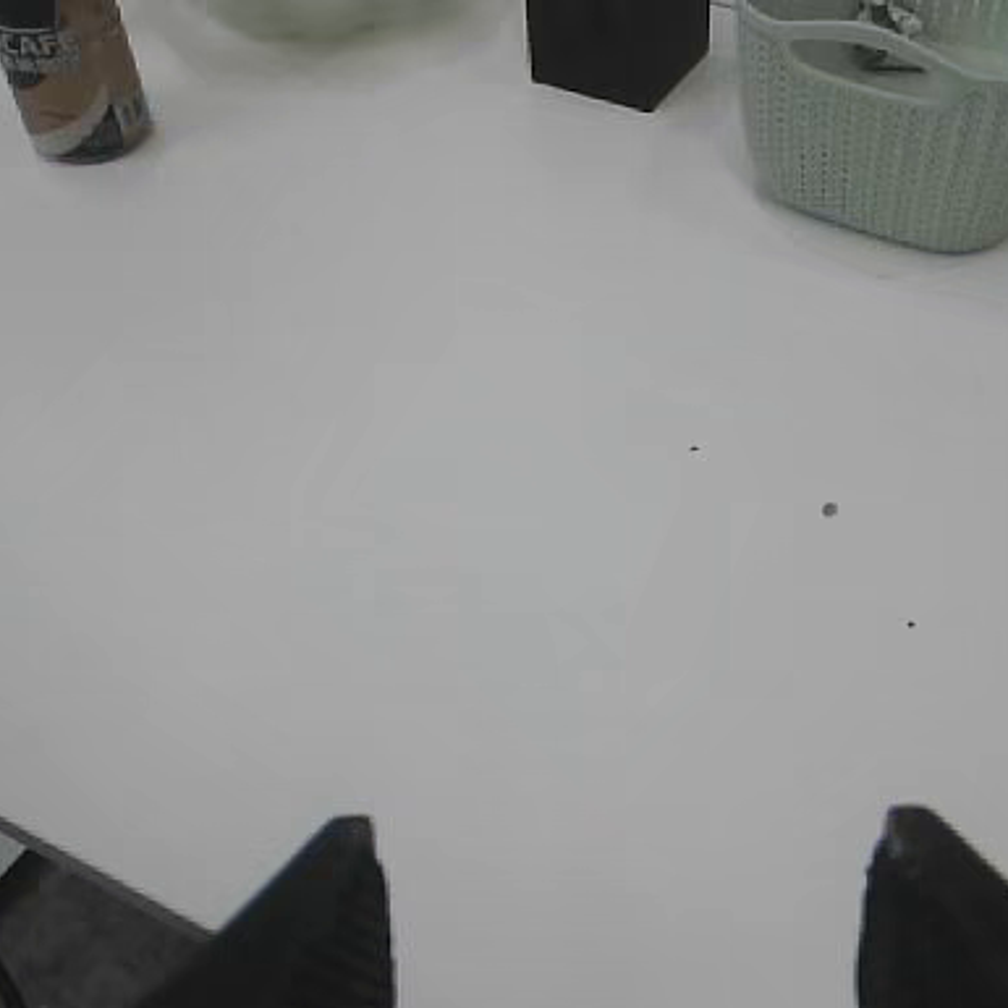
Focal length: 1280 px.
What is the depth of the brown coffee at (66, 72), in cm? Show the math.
Physical span ≈ 5.5 cm
Edge pixels: (14, 89), (131, 52)
Span in the image = √((131 − 14)² + (89 − 52)²) = 123 px
Depth = focal length × physical span / span in the image = 1280 × 5.5 / 123 = 57.2 cm
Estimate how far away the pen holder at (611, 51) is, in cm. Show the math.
Physical span ≈ 8.8 cm
Edge pixels: (532, 56), (702, 56)
Span in the image = 702 − 532 = 170 px
Depth = focal length × physical span / span in the image = 1280 × 8.8 / 170 = 66.3 cm
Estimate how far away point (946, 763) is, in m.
0.402
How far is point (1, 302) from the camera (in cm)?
55.7
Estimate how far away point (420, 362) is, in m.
0.530
